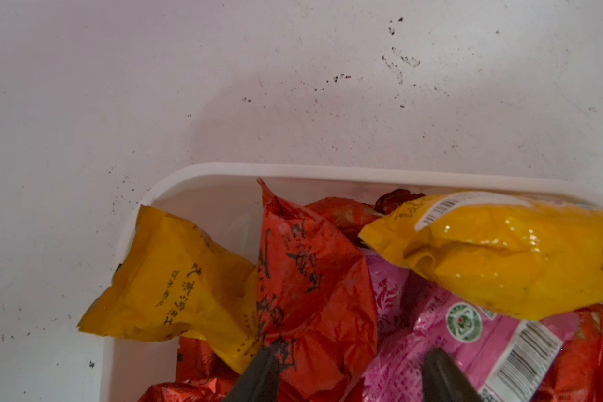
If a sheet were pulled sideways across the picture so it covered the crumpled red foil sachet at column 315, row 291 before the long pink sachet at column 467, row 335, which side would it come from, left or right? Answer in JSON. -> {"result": "left"}
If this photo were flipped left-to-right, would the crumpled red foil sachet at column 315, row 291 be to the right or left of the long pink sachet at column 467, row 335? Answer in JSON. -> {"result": "right"}
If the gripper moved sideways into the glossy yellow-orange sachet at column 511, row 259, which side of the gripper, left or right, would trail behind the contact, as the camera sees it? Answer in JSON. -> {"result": "left"}
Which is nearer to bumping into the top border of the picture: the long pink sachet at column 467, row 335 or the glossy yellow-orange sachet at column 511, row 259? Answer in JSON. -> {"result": "the glossy yellow-orange sachet"}
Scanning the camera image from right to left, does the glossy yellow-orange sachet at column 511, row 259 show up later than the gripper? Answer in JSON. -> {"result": "no"}
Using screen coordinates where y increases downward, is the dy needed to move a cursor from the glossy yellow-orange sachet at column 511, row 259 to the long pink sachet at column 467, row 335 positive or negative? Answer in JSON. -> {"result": "positive"}
